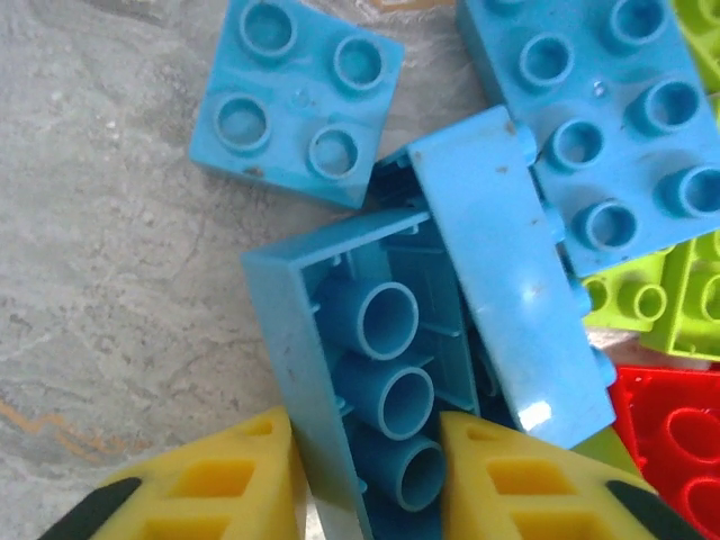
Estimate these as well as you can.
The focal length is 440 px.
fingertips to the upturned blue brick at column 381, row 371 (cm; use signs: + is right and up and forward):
+0.2, +2.4, -0.9
